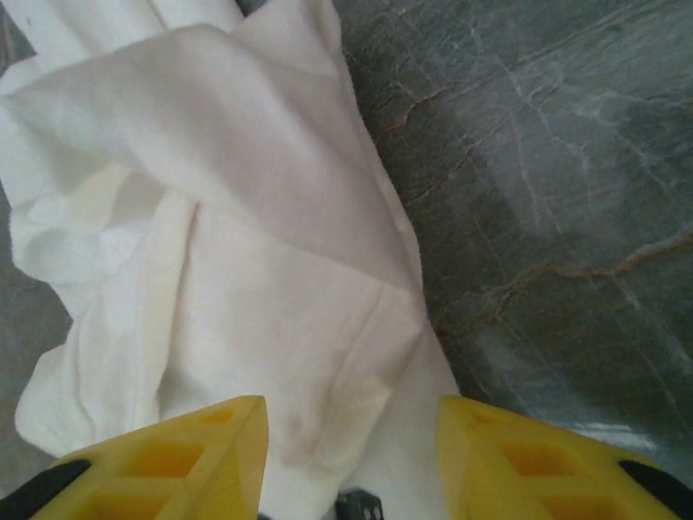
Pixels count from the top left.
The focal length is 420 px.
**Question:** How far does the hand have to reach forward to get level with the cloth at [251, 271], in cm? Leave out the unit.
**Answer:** 3.3

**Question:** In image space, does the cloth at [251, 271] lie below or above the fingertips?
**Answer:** above

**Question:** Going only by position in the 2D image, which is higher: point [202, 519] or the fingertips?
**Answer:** the fingertips

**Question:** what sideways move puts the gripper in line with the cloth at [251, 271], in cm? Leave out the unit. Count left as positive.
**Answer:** 2.7

